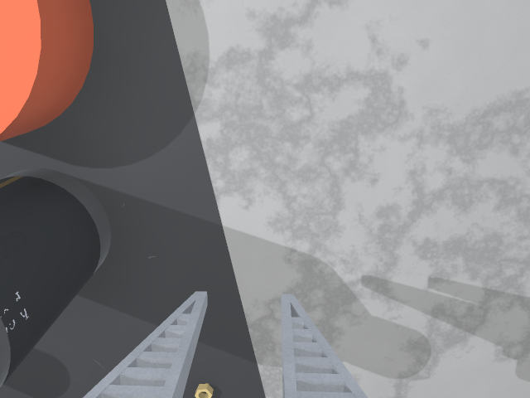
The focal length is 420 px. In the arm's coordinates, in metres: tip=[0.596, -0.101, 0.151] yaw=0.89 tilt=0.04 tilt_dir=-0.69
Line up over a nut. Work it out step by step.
Nut: at (204, 389)
Going straight down, the gripper lands at: (252, 233)
Gap right in the image: about -0.028 m
Gap up in the image: about -0.104 m
Image right, in the arm's axes = (cos(yaw), sin(yaw)) = (cos(0.89), sin(0.89)) = (0.629, 0.777)
Image up, in the arm's axes = (-sin(yaw), cos(yaw)) = (-0.777, 0.629)
Move = gap right * image right + gap up * image up = -0.028 * (0.629, 0.777) + (-0.104) * (-0.777, 0.629) = (0.063, -0.087) m
Goal = tip + move = (0.596, -0.101) + (0.063, -0.087) = (0.659, -0.188) m
Distance to move = sqrt(0.063^2 + (-0.087)^2) = 0.107 m
Lined up to begin with (within 0.02 m)? 0.107 >= 0.02, so no
